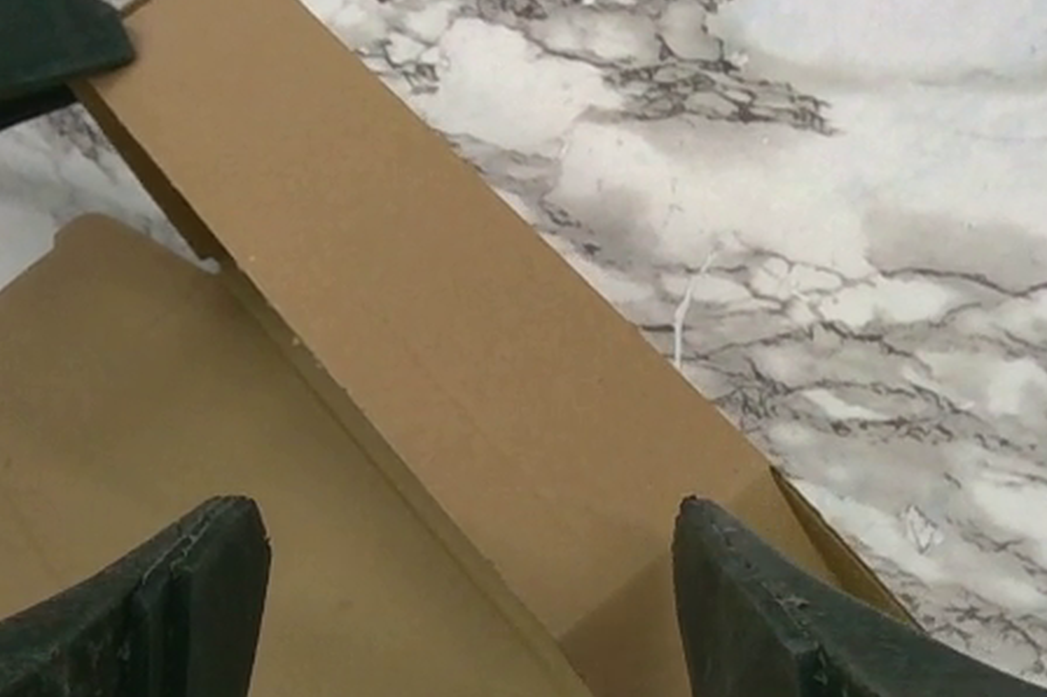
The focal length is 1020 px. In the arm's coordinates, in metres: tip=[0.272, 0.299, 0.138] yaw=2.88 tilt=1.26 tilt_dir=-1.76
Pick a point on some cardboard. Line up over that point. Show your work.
Cardboard: pixel (396, 382)
Where the gripper would land: (492, 550)
Offset right in the picture ~ -0.017 m
Offset up in the picture ~ 0.031 m
Picture right, in the arm's axes = (cos(yaw), sin(yaw)) = (cos(2.88), sin(2.88)) = (-0.966, 0.259)
Picture up, in the arm's axes = (-sin(yaw), cos(yaw)) = (-0.259, -0.966)
Move = offset right * picture right + offset up * picture up = -0.017 * (-0.966, 0.259) + 0.031 * (-0.259, -0.966) = (0.008, -0.034) m
Goal = tip + move = (0.272, 0.299) + (0.008, -0.034) = (0.280, 0.265) m
Distance to move = sqrt(0.008**2 + (-0.034)**2) = 0.035 m
Lined up before moving (within 0.02 m)? 0.035 >= 0.02, so no
